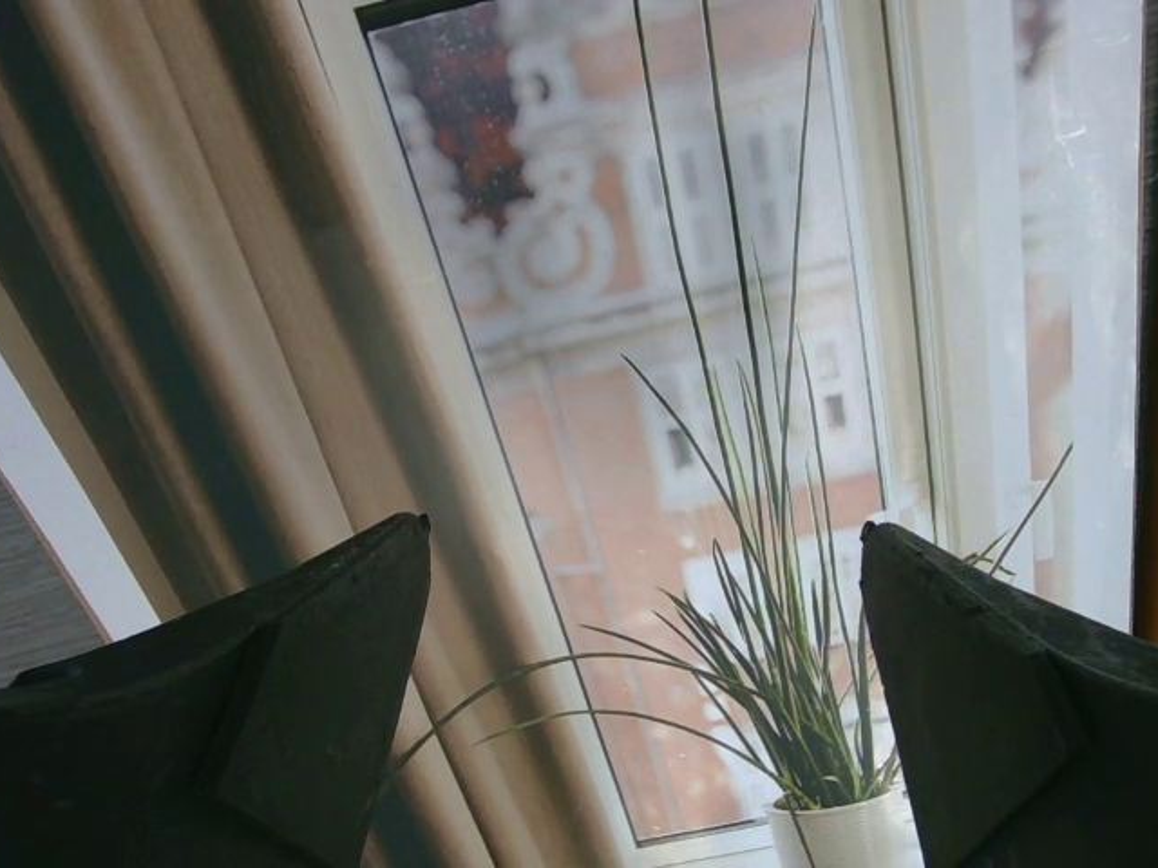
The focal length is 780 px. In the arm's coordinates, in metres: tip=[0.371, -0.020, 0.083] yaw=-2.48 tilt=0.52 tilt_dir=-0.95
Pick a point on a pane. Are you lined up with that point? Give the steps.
Pane: at (531, 152)
Spot straight below the gripper: (641, 424)
Error right in the picture ≈ -0.025 m
Error up in the picture ≈ 0.067 m
Picture right, in the arm's axes = (cos(yaw), sin(yaw)) = (cos(-2.48), sin(-2.48)) = (-0.789, -0.614)
Picture up, in the arm's axes = (-sin(yaw), cos(yaw)) = (0.614, -0.789)
Move = error right · picture right + error up · picture up = -0.025 · (-0.789, -0.614) + 0.067 · (0.614, -0.789) = (0.061, -0.038) m
Target = tip + move = (0.371, -0.020) + (0.061, -0.038) = (0.432, -0.058) m
Length of the move = √(0.061² + (-0.038)²) = 0.072 m
Lined up (within 0.02 m)? 0.072 ≥ 0.02, so no
